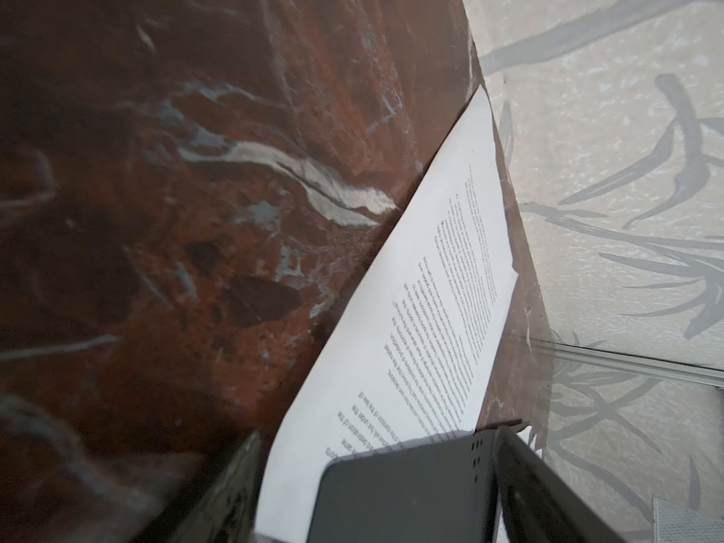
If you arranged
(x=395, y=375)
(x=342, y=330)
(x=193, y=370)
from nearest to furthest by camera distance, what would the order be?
1. (x=193, y=370)
2. (x=342, y=330)
3. (x=395, y=375)

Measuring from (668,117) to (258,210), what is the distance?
0.375m

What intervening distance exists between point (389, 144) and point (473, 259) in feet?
0.459

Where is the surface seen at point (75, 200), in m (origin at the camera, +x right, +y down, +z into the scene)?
(-0.058, -0.013, 0.064)

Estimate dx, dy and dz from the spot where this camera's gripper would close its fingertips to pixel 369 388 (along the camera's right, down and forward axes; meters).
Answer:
(0.000, 0.002, 0.051)

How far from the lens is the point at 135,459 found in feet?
0.244

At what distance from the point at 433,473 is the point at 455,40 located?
27.5 cm

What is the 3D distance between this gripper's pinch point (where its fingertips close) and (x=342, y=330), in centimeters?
4.6

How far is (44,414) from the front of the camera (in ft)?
0.205

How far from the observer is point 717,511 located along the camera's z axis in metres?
0.585

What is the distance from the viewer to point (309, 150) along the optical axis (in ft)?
0.363

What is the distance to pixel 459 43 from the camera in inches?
8.30

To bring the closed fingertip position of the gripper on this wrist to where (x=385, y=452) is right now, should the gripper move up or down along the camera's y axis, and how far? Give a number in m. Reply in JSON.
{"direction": "down", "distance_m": 0.038}

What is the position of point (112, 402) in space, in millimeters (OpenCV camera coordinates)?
(-55, 27, 71)

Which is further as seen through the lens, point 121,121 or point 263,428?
point 263,428

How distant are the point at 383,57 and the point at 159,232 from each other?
123 mm

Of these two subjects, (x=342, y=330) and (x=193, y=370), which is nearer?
(x=193, y=370)

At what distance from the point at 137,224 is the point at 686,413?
1043mm

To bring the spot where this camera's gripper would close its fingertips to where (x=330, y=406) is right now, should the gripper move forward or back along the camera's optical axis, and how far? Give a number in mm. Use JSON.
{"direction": "forward", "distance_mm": 30}

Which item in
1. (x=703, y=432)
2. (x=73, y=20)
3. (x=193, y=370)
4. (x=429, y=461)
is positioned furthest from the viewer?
(x=703, y=432)

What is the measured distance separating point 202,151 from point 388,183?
8.8cm

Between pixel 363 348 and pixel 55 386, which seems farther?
pixel 363 348

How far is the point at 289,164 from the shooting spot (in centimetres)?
10.4

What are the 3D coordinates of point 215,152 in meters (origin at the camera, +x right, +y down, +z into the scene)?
(-0.040, -0.030, 0.085)

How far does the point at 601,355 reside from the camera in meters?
0.772

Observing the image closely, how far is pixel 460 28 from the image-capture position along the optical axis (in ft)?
0.693

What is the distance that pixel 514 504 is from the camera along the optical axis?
3.13 inches
